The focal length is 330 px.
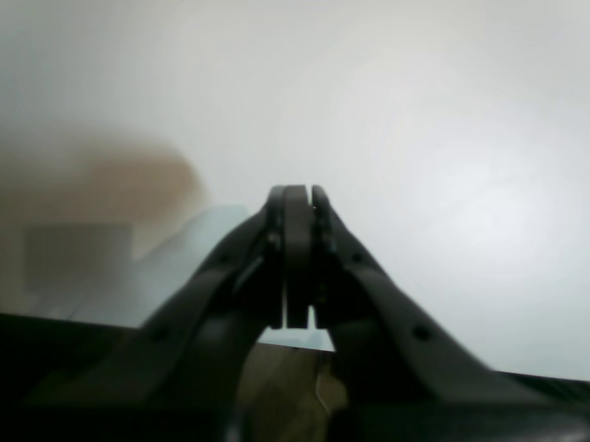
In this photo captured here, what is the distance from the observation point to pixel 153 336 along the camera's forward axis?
0.063m

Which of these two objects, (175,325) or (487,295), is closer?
(175,325)

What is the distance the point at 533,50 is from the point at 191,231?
0.187 m

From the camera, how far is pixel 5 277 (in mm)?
167

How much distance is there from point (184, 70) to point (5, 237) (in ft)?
0.398

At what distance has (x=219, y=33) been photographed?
0.499 ft

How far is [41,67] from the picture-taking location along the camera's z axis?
152mm

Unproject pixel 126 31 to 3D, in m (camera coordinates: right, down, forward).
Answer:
(-0.076, -0.086, 0.151)

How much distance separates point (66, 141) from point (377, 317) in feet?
0.538

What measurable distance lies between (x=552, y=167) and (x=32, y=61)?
0.838 ft

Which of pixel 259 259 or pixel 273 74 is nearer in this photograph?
pixel 259 259

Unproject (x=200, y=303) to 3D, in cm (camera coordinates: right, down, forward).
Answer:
(-2.0, 1.8, 7.1)

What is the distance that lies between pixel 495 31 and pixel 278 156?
0.117 meters

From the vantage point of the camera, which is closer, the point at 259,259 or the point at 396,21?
the point at 259,259

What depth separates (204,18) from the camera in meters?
0.151

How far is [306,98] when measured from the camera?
0.158m

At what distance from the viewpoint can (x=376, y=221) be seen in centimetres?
16.9

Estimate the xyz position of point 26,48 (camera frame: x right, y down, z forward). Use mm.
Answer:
(-122, -78, 150)

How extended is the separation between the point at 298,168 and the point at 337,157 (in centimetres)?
1.9

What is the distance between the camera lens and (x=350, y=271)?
0.265 ft

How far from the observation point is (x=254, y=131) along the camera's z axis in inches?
6.28
